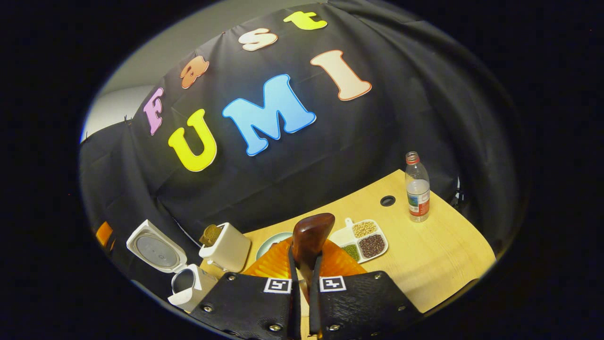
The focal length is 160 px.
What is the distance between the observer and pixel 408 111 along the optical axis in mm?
488

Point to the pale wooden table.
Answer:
[444,255]

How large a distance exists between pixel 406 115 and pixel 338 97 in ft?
1.04

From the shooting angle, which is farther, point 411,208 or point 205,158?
point 205,158

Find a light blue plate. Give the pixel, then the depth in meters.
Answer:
(272,239), 0.548 meters

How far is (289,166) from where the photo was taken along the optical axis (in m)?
0.65

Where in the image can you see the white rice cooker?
[186, 284]

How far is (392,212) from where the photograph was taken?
401 mm

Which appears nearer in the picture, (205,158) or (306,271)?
(306,271)

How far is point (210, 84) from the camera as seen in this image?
519 millimetres

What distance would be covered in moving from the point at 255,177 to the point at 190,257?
88.0cm

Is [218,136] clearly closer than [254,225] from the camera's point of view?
Yes

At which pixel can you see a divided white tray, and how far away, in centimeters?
(363, 239), 36.6 centimeters

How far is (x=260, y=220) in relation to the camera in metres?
0.75

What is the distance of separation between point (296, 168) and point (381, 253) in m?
0.49

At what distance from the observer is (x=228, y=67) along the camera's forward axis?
1.625 ft

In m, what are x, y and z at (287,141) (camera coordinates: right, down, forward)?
(-0.064, -0.149, 0.614)

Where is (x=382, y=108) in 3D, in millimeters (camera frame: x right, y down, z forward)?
(347, -317, 539)

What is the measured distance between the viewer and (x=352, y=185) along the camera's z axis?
668 millimetres

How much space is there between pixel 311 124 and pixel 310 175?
25.0 centimetres

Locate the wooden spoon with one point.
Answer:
(309, 240)

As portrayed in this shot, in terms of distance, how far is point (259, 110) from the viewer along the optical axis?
22.56 inches

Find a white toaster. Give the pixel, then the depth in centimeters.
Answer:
(229, 248), 45.4 centimeters
